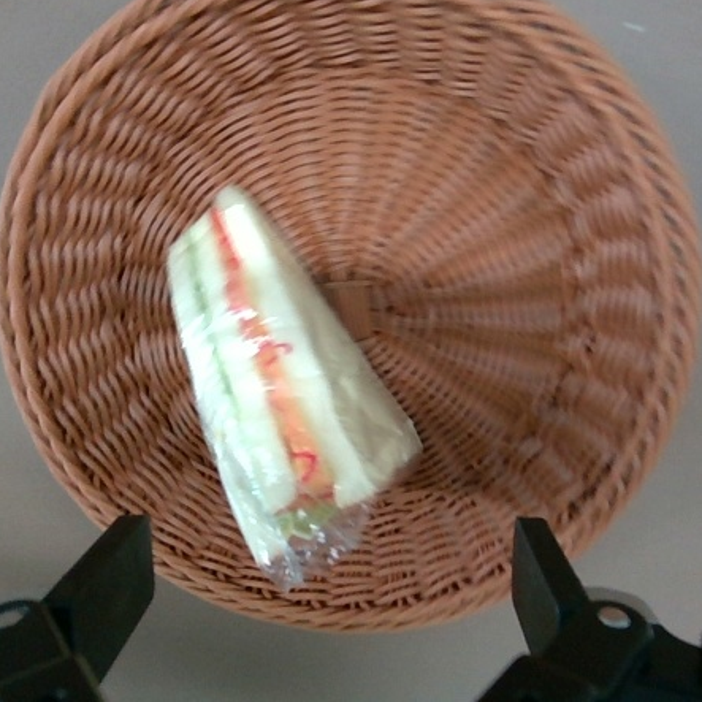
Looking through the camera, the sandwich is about 8.1 inches away.
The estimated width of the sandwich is 2.7 inches.
